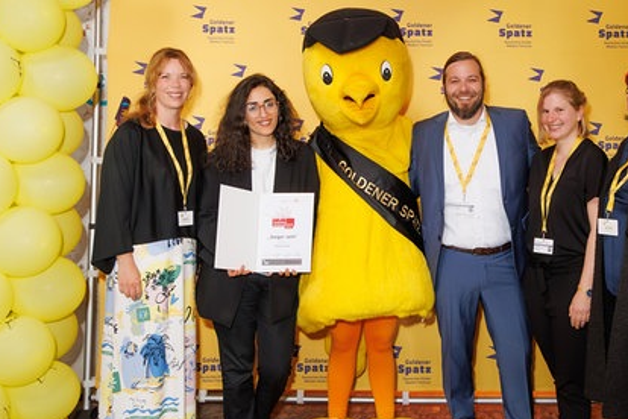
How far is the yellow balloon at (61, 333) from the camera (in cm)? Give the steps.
Edges: (52, 322), (62, 357)
Actual size ≈ 17.9 cm
Size in pixels = sqrt((62 - 52)^2 + (357 - 322)^2) = 36 px
Focal length ≈ 660 px
Depth = focal length * actual size / size in pixels = 660 * 17.9 / 36 = 328.2 cm
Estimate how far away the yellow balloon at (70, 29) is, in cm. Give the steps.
Edges: (74, 12), (66, 47)
Actual size ≈ 17.4 cm
Size in pixels = sqrt((74 - 66)^2 + (47 - 12)^2) = 36 px
Depth = focal length * actual size / size in pixels = 660 * 17.4 / 36 = 319.0 cm
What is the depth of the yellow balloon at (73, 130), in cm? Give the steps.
Edges: (72, 111), (71, 154)
Actual size ≈ 21.0 cm
Size in pixels = sqrt((72 - 71)^2 + (154 - 111)^2) = 43 px
Depth = focal length * actual size / size in pixels = 660 * 21.0 / 43 = 322.3 cm
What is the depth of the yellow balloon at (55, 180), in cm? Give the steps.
Edges: (18, 183), (86, 183)
Actual size ≈ 31.3 cm
Size in pixels = 86 - 18 = 68 px
Depth = focal length * actual size / size in pixels = 660 * 31.3 / 68 = 303.8 cm
